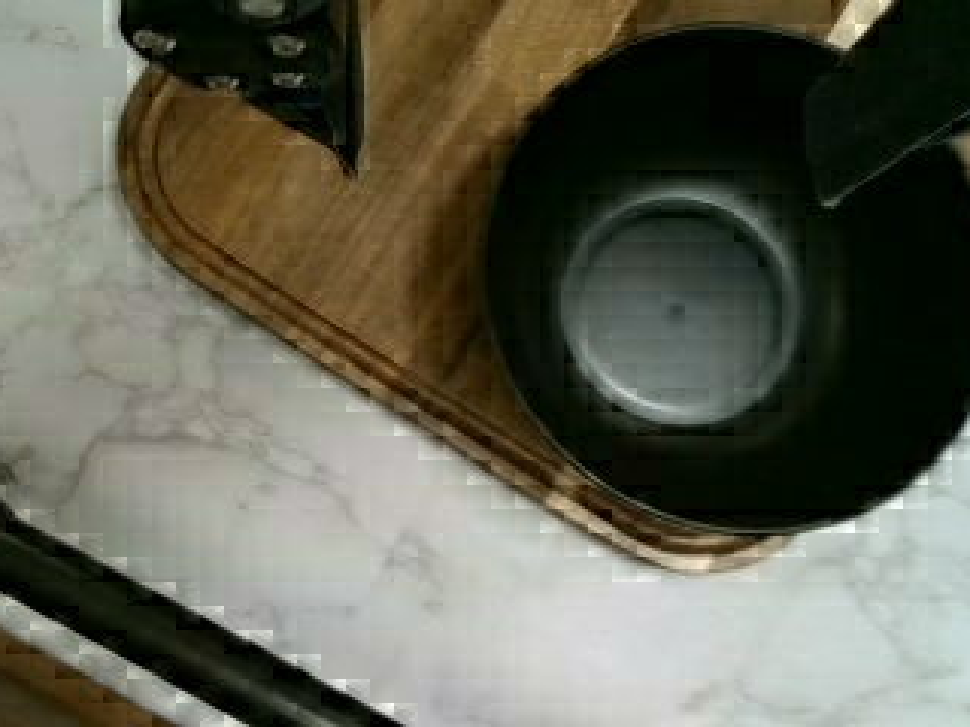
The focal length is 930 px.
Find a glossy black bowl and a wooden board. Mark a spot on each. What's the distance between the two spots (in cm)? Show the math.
Glossy black bowl: pixel (662, 156), depth ≈ 36.0 cm
Wooden board: pixel (334, 255), depth ≈ 37.1 cm
Offset in the image plane ≈ 13.2 cm
Depth offset = 37.1 - 36.0 = 1.1 cm
Straight-line distance = sqrt(offset in the image plane^2 + depth offset^2) = sqrt(13.2^2 + 1.1^2) = 13.2 cm
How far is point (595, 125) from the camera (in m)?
0.337
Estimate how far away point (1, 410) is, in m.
0.377
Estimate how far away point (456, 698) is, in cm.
36.4
